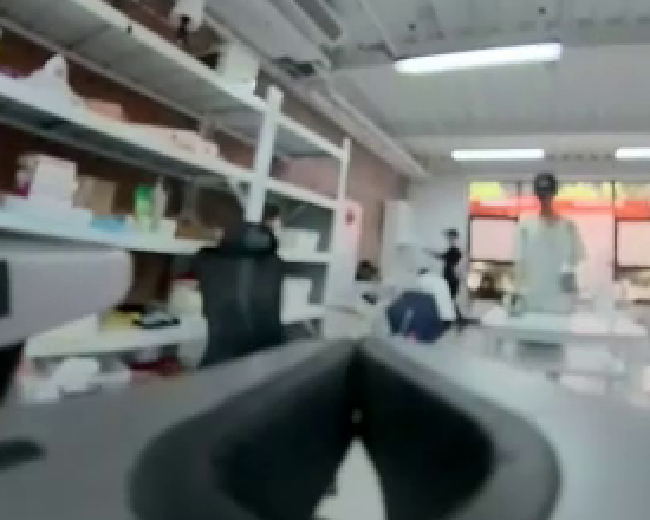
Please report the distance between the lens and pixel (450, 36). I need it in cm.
approximately 240.7 cm
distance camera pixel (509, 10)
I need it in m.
approximately 1.934 m
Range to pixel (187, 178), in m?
approximately 2.272 m
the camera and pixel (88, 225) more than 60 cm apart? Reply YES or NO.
YES
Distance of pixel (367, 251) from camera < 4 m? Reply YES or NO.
NO
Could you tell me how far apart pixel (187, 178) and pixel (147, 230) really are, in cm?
approximately 84.6 cm
